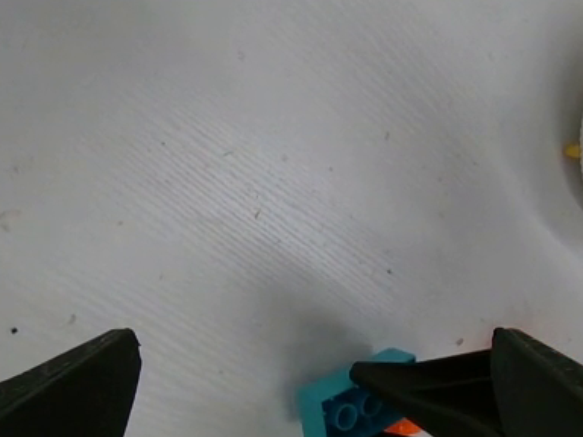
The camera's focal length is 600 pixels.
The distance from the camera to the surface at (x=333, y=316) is 30.6 centimetres.
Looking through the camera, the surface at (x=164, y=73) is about 26.7 centimetres away.
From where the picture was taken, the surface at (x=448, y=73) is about 34.4 centimetres away.
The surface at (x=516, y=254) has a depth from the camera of 37.1 centimetres.
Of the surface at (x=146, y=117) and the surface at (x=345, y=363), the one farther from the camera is the surface at (x=345, y=363).
